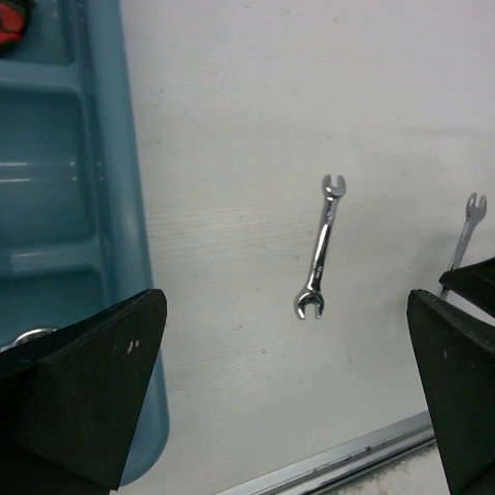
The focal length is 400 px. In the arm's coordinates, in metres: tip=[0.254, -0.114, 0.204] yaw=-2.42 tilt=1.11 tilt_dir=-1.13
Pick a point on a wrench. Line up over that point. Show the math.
Wrench: pixel (310, 294)
Spot straight below the gripper: (171, 307)
Offset right in the picture ~ 0.128 m
Offset up in the picture ~ 0.012 m
Picture right, in the arm's axes = (cos(yaw), sin(yaw)) = (cos(-2.42), sin(-2.42)) = (-0.751, -0.661)
Picture up, in the arm's axes = (-sin(yaw), cos(yaw)) = (0.661, -0.751)
Move = offset right * picture right + offset up * picture up = 0.128 * (-0.751, -0.661) + 0.012 * (0.661, -0.751) = (-0.088, -0.094) m
Goal = tip + move = (0.254, -0.114) + (-0.088, -0.094) = (0.166, -0.208) m
Length of the move = sqrt((-0.088)**2 + (-0.094)**2) = 0.129 m
Lined up already (within 0.02 m)? 0.129 >= 0.02, so no
